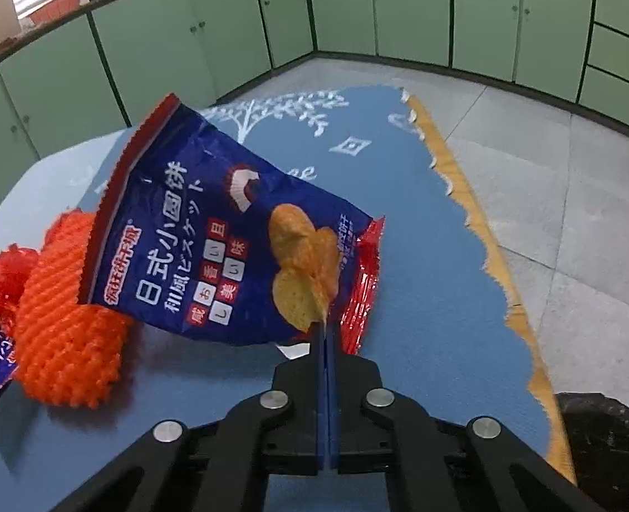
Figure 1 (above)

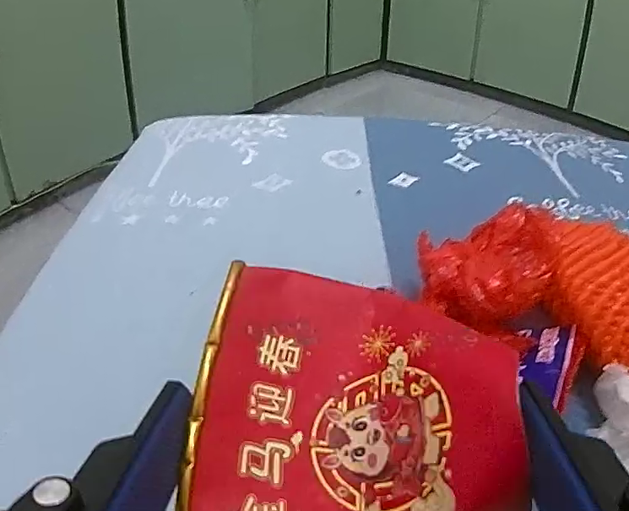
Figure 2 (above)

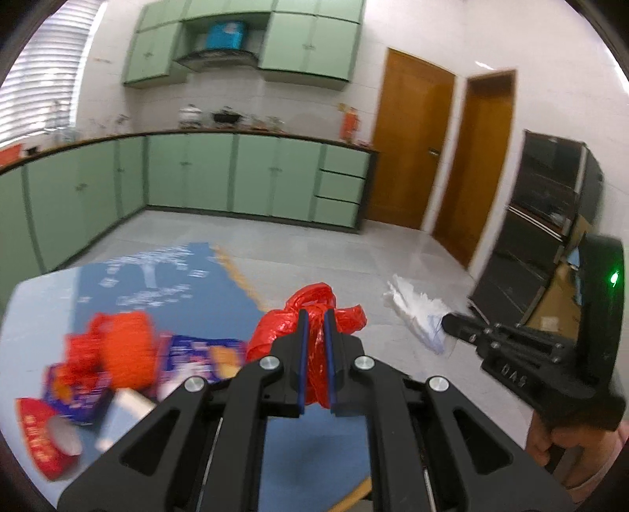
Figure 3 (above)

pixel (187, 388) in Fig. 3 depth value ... 6.3 centimeters
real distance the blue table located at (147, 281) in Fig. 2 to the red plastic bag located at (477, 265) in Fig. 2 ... 19.2 centimeters
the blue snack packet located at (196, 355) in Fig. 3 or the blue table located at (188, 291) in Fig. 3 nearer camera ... The blue snack packet
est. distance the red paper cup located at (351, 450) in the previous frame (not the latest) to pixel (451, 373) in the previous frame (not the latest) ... 2.9 centimeters
